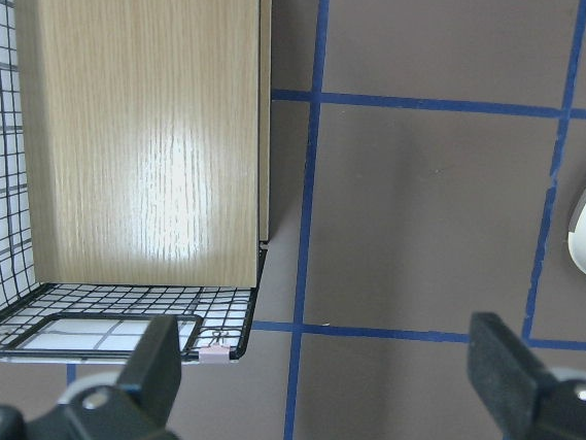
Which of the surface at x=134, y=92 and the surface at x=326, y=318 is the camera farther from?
surface at x=326, y=318
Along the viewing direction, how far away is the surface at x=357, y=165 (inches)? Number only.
18.6
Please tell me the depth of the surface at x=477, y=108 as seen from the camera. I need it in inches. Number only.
18.4
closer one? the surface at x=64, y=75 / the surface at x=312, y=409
surface at x=64, y=75
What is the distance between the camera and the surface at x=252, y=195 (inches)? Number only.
16.4
